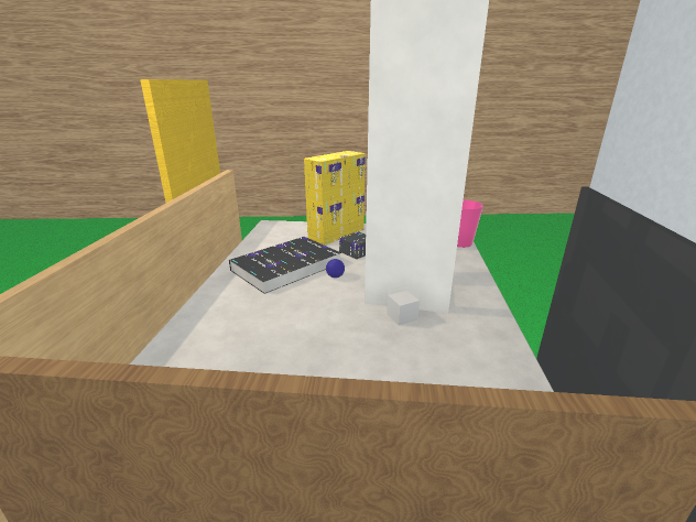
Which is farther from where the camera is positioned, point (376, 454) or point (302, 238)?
point (302, 238)

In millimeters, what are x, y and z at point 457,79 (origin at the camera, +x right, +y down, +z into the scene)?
(161, -266, 563)

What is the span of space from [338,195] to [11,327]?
2.323 ft

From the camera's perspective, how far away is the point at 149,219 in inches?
29.77

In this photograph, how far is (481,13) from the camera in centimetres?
52.4

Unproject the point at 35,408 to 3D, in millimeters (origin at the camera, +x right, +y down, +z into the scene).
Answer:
(-274, 129, 337)

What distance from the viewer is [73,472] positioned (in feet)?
1.219

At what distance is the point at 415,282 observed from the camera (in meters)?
0.716

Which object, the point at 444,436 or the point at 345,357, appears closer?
the point at 444,436

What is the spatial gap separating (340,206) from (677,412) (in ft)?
2.727

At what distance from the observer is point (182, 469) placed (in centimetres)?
35.4

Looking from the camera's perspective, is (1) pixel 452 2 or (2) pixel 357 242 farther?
(2) pixel 357 242

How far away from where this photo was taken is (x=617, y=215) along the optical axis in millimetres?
919

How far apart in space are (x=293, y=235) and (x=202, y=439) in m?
0.797

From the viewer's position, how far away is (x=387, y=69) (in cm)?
57.8

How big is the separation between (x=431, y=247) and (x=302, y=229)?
1.781 feet

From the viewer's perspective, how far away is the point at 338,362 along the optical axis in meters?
0.599
